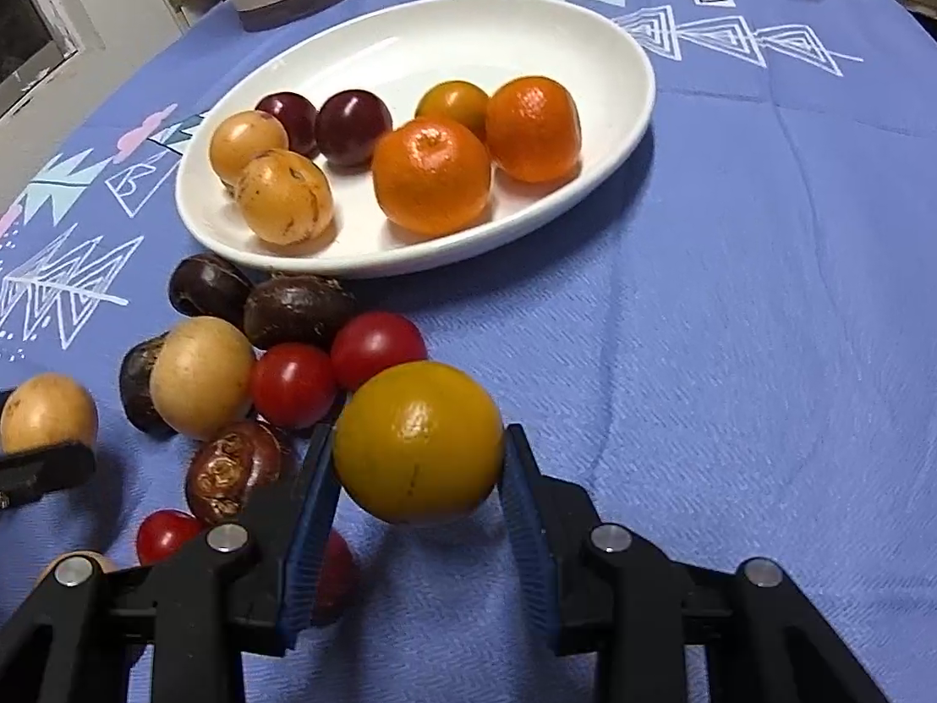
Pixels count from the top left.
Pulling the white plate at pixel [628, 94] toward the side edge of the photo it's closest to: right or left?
right

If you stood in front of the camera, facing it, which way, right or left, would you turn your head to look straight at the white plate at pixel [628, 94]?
left

